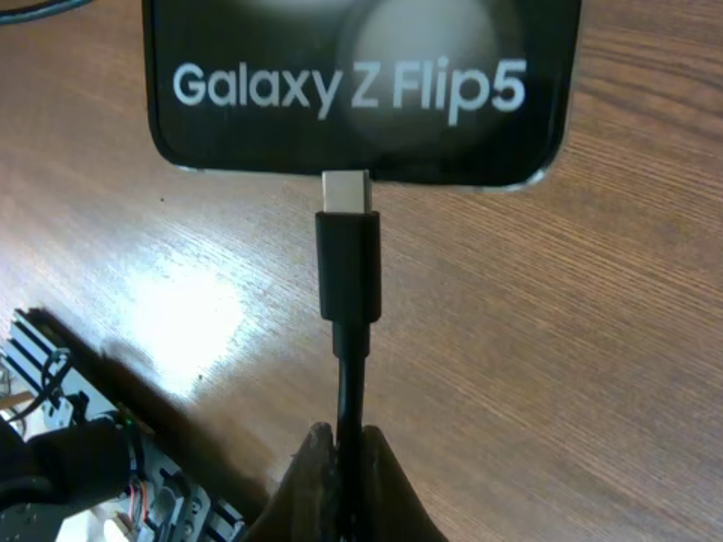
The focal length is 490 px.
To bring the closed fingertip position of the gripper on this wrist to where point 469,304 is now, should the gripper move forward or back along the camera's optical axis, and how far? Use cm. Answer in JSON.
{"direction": "forward", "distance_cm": 19.1}

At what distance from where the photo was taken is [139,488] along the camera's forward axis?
36.9 centimetres

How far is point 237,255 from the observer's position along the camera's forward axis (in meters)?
0.367

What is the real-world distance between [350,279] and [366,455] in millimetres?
29

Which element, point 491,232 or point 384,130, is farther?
point 491,232

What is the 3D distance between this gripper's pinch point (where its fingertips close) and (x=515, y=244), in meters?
0.206

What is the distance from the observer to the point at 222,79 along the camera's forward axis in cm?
8.0

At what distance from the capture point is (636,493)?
0.247 m

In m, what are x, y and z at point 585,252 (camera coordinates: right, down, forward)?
(0.117, -0.010, 0.258)

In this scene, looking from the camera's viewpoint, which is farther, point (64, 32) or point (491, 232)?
point (64, 32)

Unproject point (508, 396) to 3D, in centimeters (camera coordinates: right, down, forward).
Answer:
(8.2, 7.1, 27.5)

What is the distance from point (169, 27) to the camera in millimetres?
81

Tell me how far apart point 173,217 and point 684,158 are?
1.152 feet

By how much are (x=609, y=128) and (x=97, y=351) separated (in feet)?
1.456

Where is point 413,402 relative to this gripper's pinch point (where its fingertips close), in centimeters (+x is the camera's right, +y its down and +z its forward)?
(3.4, 4.7, 20.7)

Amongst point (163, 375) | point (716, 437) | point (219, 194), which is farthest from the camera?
point (163, 375)

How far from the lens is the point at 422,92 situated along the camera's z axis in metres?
0.073

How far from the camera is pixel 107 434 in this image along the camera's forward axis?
1.197 ft

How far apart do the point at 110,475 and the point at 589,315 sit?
34.0 centimetres

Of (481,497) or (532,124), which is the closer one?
(532,124)

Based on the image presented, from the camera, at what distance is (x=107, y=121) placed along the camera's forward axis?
1.447 feet

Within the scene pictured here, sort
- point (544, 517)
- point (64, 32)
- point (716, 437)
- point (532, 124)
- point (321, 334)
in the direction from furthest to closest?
point (64, 32)
point (321, 334)
point (544, 517)
point (716, 437)
point (532, 124)

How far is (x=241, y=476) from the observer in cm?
36.5

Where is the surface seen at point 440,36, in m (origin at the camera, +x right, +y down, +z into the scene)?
(0.011, -0.034, 0.070)

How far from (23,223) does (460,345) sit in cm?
47.5

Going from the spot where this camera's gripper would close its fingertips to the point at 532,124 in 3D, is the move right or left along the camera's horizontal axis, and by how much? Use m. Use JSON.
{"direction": "right", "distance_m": 0.026}

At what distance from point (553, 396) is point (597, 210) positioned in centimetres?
10.2
